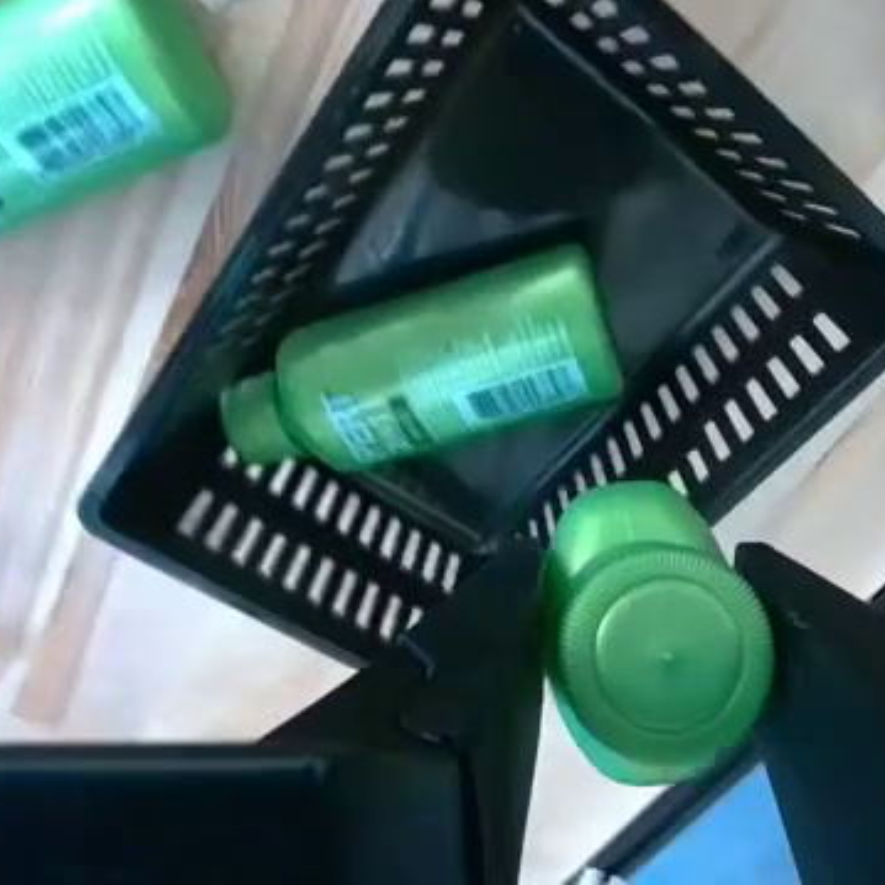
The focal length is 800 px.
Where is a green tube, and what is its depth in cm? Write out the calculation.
Pixel: (659, 642)
Opposite edges: (555, 691), (734, 572)
Span in the image = sqrt((734 - 555)^2 + (691 - 572)^2) = 215 px
Actual span: about 2.2 cm
Depth = focal length * actual span / span in the image = 800 * 2.2 / 215 = 8.2 cm
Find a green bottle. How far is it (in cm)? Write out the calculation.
Pixel: (444, 366)
Opposite edges: (226, 427), (603, 318)
Span in the image = sqrt((603 - 226)^2 + (427 - 318)^2) = 392 px
Actual span: about 9.2 cm
Depth = focal length * actual span / span in the image = 800 * 9.2 / 392 = 18.8 cm
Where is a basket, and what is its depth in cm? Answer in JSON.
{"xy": [533, 122], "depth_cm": 18.3}
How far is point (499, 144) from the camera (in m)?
0.18
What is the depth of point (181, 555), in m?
0.18
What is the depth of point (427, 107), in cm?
17.7
